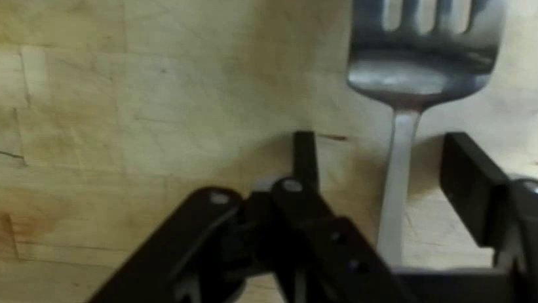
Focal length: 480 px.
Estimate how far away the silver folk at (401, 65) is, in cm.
13.2
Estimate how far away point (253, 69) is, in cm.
15.8
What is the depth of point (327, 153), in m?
0.171
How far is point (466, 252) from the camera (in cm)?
18.8
